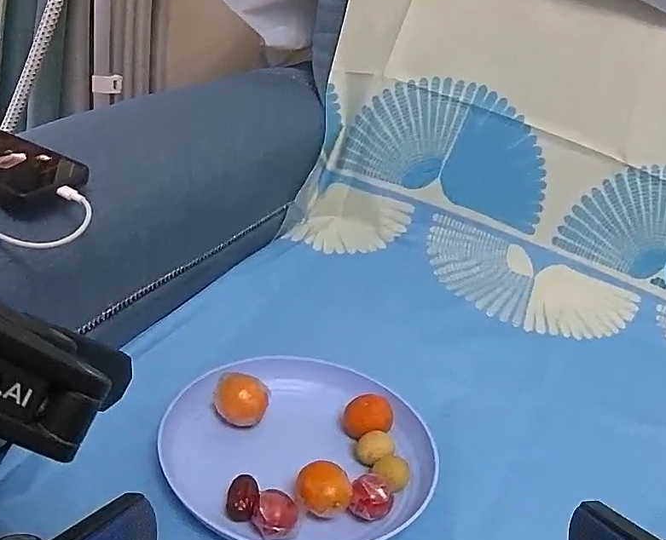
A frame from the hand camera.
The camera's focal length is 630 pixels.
What depth would a depth sensor at the camera report for the spot at (338, 228)? (Unit: cm) A rough figure will do. Say it as you would aloud.
=> eighty-two centimetres
What depth would a depth sensor at the camera report for the spot at (135, 361)? (Unit: cm) A rough figure will do. Say it as you would aloud.
=> fifty-one centimetres
What depth would a depth sensor at the camera report for the spot at (577, 494)? (Unit: cm) A rough figure will do. Say it as you would aloud.
=> forty-five centimetres
What depth would a depth sensor at the camera report for the spot at (448, 193)? (Unit: cm) A rough figure will do. Say it as you would aloud.
=> eighty centimetres
What depth would a depth sensor at the camera report for the spot at (358, 449)? (Unit: cm) A rough figure will do. Say it as you would aloud.
=> forty-six centimetres
What depth would a depth sensor at the camera report for the spot at (656, 187)? (Unit: cm) A rough figure will do. Say it as you would aloud.
=> seventy-one centimetres
How far does the spot at (257, 274) sit from the spot at (656, 187)? (Unit: cm) A rough figure will do. Say it as you would aloud.
=> forty-nine centimetres
Can you estimate how far the spot at (358, 449) is from the spot at (577, 494)? (Unit: cm) A rough figure will do. Say it as you would aloud.
=> eighteen centimetres
